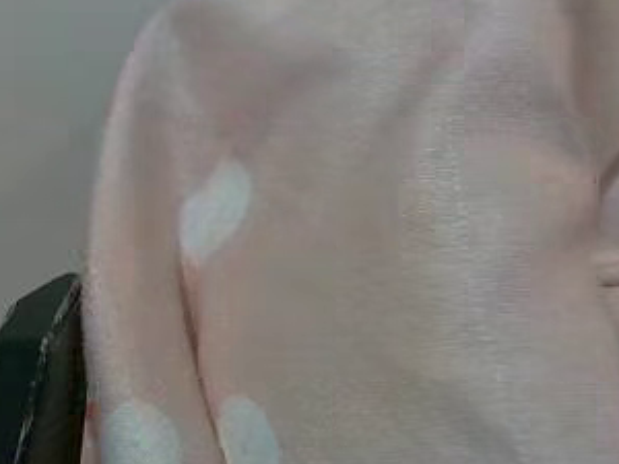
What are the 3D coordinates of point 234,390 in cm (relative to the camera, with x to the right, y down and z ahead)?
(-0.8, 1.7, 9.2)

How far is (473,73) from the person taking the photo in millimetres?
89

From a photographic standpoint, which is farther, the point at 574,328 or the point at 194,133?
the point at 194,133

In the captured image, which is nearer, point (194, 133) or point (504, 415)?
point (504, 415)

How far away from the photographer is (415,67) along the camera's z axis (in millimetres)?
92

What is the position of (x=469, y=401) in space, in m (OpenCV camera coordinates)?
(0.014, 0.015, 0.078)

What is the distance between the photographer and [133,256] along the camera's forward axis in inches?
3.99

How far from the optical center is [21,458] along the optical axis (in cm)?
7.6

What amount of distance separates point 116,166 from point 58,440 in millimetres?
37

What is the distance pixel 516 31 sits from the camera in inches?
3.57

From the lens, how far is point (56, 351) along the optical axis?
0.091 meters

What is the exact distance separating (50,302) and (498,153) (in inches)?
2.15

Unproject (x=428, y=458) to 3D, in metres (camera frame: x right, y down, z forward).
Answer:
(0.011, 0.021, 0.079)

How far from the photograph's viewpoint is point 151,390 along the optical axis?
9.3 centimetres

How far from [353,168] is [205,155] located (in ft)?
0.077

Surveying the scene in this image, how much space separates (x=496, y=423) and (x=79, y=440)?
4.8 cm

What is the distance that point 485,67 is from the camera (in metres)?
0.089

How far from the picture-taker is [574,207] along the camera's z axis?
8.4 cm

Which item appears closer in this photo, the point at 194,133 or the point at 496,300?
the point at 496,300

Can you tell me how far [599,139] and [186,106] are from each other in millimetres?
51

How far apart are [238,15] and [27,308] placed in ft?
0.157
